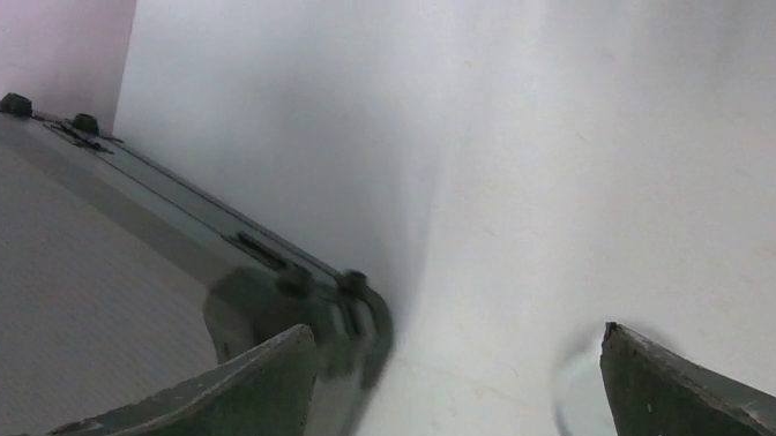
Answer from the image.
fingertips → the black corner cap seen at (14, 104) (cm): 33.1
